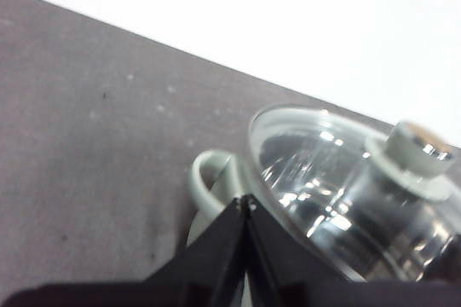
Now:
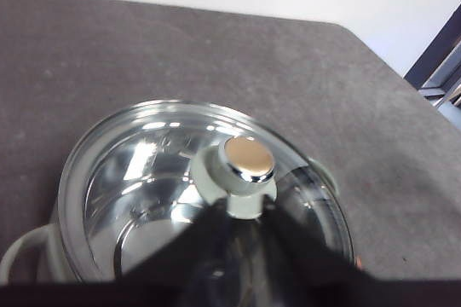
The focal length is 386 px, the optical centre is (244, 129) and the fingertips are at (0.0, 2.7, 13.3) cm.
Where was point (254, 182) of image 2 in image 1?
[434, 156]
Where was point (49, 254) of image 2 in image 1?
[229, 178]
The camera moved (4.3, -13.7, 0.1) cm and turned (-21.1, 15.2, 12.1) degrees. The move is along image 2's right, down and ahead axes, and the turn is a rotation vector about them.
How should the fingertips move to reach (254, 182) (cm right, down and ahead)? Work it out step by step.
Match in image 1: (434, 156)
Lens distortion: small
Without the rotation = (434, 156) rotated by (21.1, -15.2, -12.1) degrees = (312, -15)
Parallax in y = -15 - 182 = -197 px
Pixels from centre = -15 - 129 = -144 px
Depth = (focal length * move down - pixels from centre * move ahead) / parallax = (386 * (-13.7) - (-144) * 0.1) / (-197) = (-5288.2 - (-14.4)) / (-197) = -5273.8 / (-197) = 26.8 cm
Right of the camera = (x - centre x) * depth / focal length = (254 - 244) * 26.8 / 386 = 0.7 cm
Down from the camera = (y - centre y) * depth / focal length = (182 - 129) * 26.8 / 386 = 3.7 cm
Offset = (right, down, depth) - fingertips = (0.7, 3.7, 26.8) - (0.0, 2.7, 13.3) = (0.7, 1.0, 13.5) cm
Would closing now pinch that exact spot? no
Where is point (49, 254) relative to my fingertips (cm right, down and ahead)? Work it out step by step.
Match in image 1: (229, 178)
Lens distortion: small
Without the rotation = (229, 178) rotated by (21.1, -15.2, -12.1) degrees = (117, 47)
Parallax in y = 47 - 254 = -207 px
Pixels from centre = 47 - 129 = -82 px
Depth = (focal length * move down - pixels from centre * move ahead) / parallax = (386 * (-13.7) - (-82) * 0.1) / (-207) = (-5288.2 - (-8.2)) / (-207) = -5280 / (-207) = 25.5 cm
Right of the camera = (x - centre x) * depth / focal length = (49 - 244) * 25.5 / 386 = -12.9 cm
Down from the camera = (y - centre y) * depth / focal length = (254 - 129) * 25.5 / 386 = 8.3 cm
Offset = (right, down, depth) - fingertips = (-12.9, 8.3, 25.5) - (0.0, 2.7, 13.3) = (-12.9, 5.6, 12.2) cm
Would closing now pinch that exact spot? no
